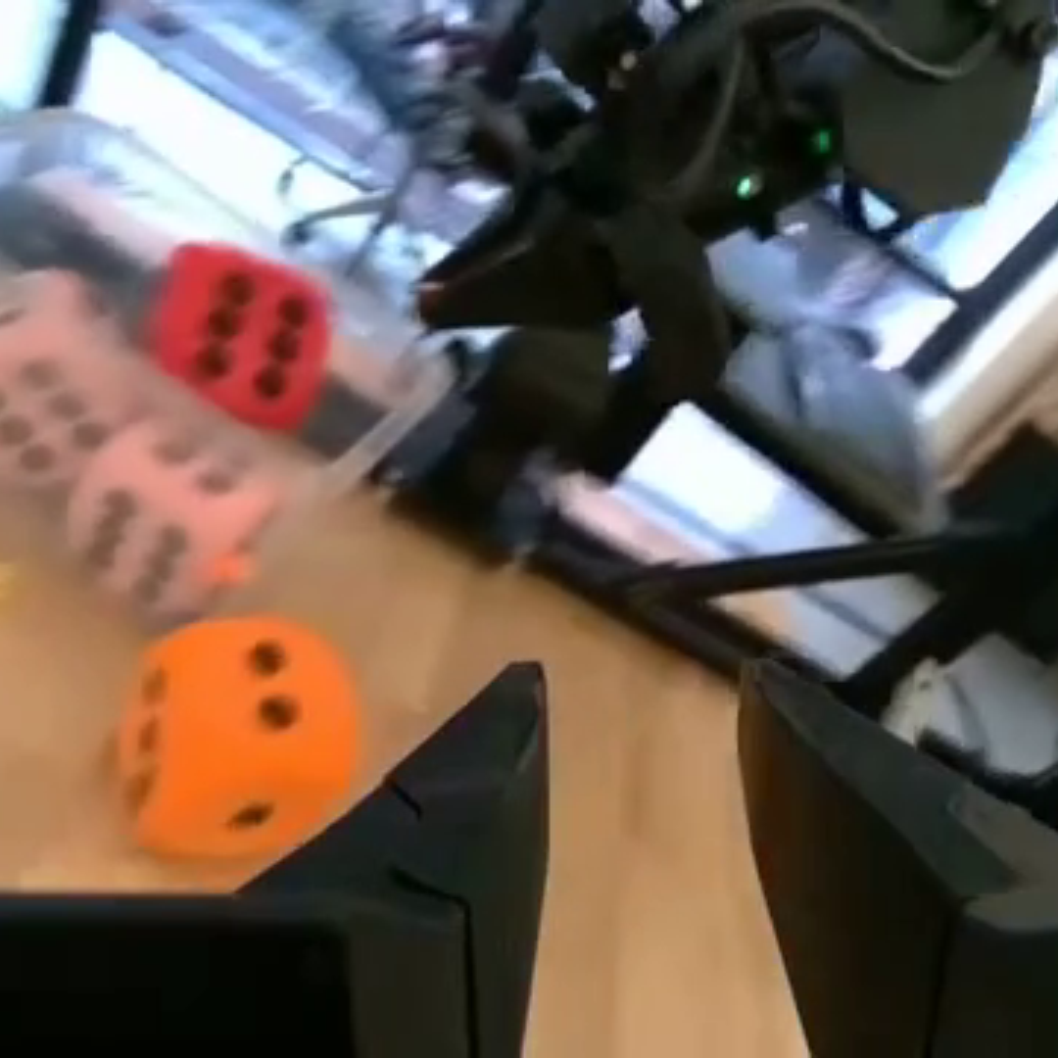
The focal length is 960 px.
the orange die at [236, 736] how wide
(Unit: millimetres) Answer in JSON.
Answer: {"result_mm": 106}
